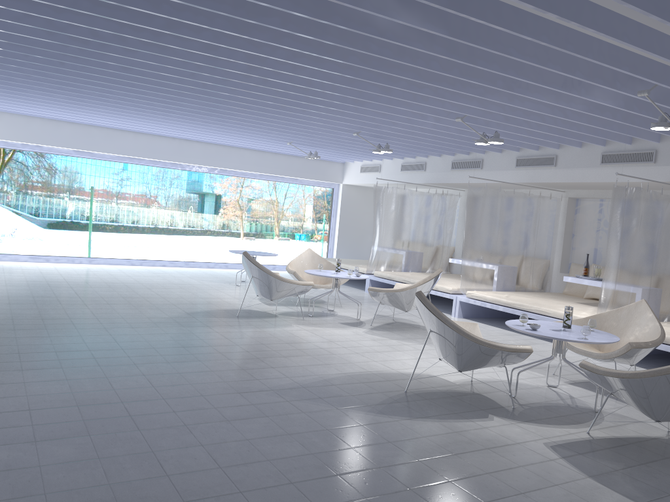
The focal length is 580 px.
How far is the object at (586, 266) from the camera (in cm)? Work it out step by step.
Edge pixels: (588, 253), (585, 276)
Physical size ≈ 30.0 cm
Apparent size = √((588 − 585)² + (276 − 253)²) = 23 px
Depth = focal length × physical size ÷ apparent size = 580 × 30.0 ÷ 23 = 756.5 cm
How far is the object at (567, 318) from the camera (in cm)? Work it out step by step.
Edge pixels: (569, 305), (566, 329)
Physical size ≈ 18.1 cm
Apparent size = √((569 − 566)² + (329 − 305)²) = 24 px
Depth = focal length × physical size ÷ apparent size = 580 × 18.1 ÷ 24 = 437.4 cm
